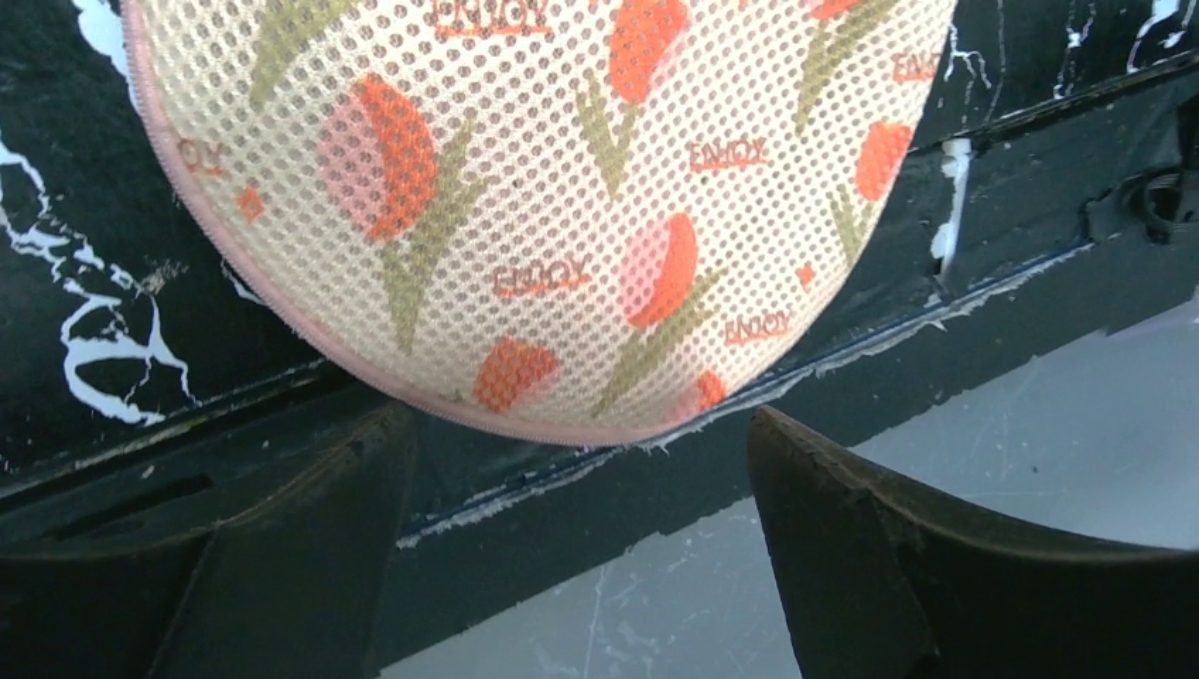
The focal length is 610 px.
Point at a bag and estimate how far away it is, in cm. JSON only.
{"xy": [539, 197], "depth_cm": 13.0}
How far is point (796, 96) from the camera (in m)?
0.148
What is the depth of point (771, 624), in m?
0.324
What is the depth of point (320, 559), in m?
0.099
